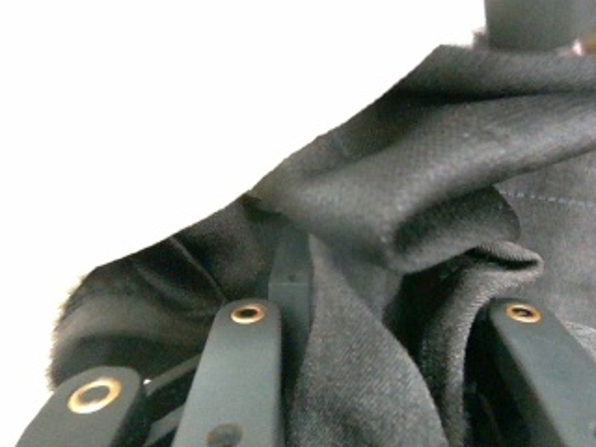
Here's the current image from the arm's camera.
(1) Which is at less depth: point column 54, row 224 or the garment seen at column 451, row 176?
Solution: the garment seen at column 451, row 176
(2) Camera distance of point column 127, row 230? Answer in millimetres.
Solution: 145 mm
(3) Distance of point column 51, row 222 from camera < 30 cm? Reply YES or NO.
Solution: YES
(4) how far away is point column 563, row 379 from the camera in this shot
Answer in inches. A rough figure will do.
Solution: 2 in
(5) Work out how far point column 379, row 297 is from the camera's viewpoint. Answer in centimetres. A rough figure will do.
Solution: 7 cm
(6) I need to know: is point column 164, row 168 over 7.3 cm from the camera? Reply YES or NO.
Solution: YES
